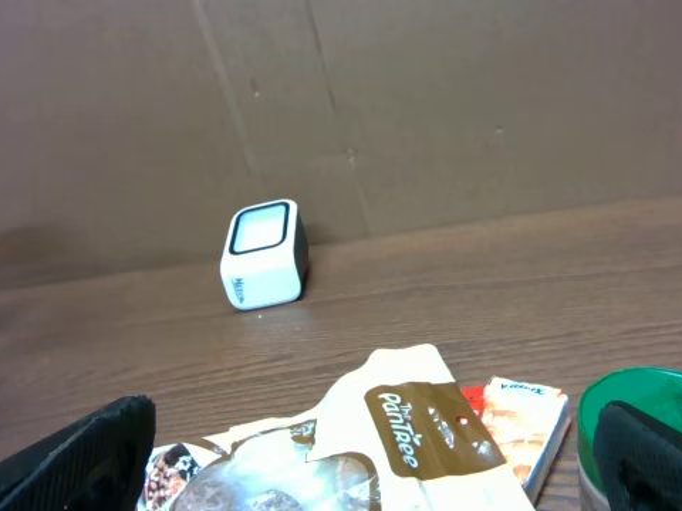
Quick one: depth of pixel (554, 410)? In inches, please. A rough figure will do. Approx. 11 inches.
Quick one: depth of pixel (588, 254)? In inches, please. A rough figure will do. Approx. 18 inches.
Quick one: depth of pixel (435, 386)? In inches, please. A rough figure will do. Approx. 11 inches.
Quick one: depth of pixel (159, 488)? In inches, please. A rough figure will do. Approx. 12 inches.
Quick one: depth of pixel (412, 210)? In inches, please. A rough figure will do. Approx. 24 inches.
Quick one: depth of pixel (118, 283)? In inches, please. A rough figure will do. Approx. 29 inches.
